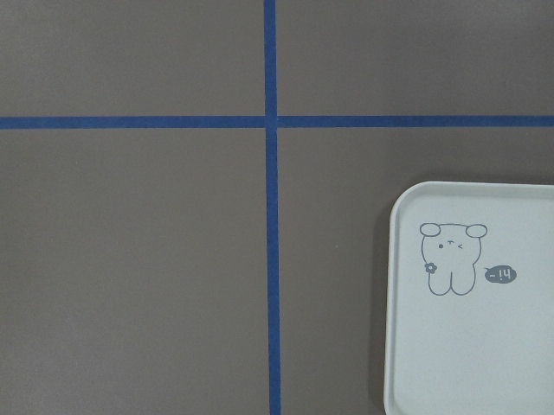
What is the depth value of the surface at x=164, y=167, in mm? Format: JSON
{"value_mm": 336}
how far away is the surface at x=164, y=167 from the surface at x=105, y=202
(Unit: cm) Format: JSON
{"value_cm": 5.7}
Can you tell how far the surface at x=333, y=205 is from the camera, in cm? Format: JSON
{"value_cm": 34.3}
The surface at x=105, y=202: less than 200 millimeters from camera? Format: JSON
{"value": false}
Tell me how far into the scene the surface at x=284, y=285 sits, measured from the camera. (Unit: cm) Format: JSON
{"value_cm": 34.3}
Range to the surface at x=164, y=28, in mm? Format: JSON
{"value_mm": 333}
